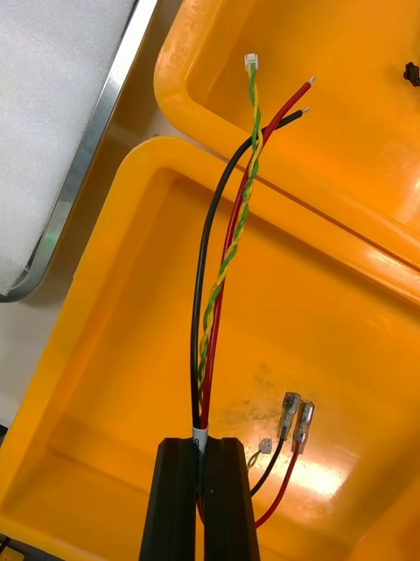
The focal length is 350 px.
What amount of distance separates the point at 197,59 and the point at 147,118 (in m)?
0.078

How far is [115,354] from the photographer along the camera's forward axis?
27.8 cm

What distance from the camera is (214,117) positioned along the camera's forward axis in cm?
16.5

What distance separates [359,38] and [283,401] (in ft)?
0.847

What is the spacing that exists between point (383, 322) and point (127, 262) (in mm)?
195

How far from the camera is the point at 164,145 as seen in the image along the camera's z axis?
0.553 ft

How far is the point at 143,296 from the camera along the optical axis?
0.262 meters

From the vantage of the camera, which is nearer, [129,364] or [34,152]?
[34,152]

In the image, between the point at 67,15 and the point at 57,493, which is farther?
the point at 57,493

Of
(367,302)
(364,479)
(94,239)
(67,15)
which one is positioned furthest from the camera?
(364,479)

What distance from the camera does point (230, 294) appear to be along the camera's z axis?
0.844 feet

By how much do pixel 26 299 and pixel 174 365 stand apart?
0.129 metres

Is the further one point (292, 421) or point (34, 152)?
point (292, 421)

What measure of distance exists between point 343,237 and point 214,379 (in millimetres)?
156

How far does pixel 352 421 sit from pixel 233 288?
0.153 meters

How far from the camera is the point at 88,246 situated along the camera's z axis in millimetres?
186

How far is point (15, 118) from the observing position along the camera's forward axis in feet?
0.732

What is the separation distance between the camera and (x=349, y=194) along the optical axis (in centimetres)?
17.6

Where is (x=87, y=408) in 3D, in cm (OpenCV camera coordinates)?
(-9.9, 10.9, 29.4)

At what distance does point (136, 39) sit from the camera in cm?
19.4

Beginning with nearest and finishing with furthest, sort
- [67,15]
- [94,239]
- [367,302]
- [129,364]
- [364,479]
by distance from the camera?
[94,239] → [67,15] → [367,302] → [129,364] → [364,479]

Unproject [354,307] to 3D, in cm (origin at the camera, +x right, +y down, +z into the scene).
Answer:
(11.3, 2.0, 25.6)

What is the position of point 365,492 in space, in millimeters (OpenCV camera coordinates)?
(147, 191, 307)
